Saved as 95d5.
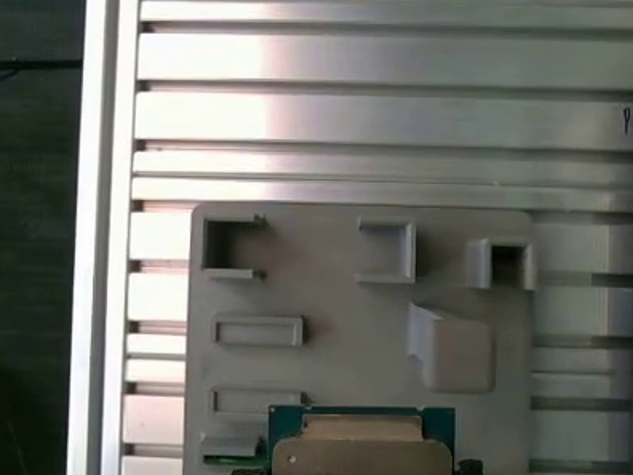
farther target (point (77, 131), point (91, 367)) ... Point (77, 131)
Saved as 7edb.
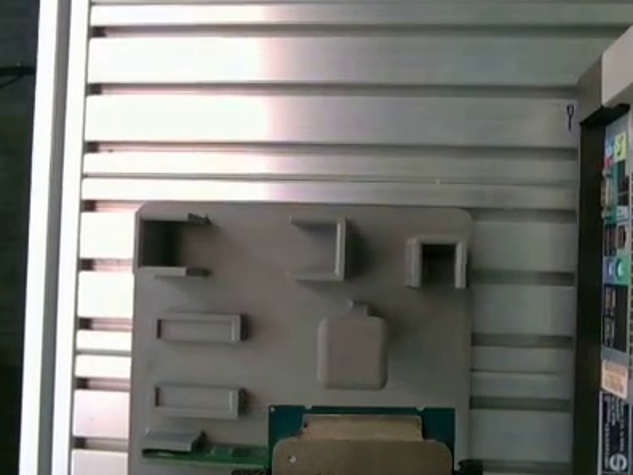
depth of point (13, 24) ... 135 cm
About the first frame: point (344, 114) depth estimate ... 42 cm
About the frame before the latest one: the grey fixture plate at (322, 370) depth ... 40 cm
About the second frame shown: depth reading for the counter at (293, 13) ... 42 cm
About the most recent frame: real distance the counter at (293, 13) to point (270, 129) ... 8 cm
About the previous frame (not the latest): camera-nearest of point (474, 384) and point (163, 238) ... Point (474, 384)
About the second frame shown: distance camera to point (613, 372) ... 36 cm
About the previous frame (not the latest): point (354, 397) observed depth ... 40 cm
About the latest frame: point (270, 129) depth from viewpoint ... 42 cm
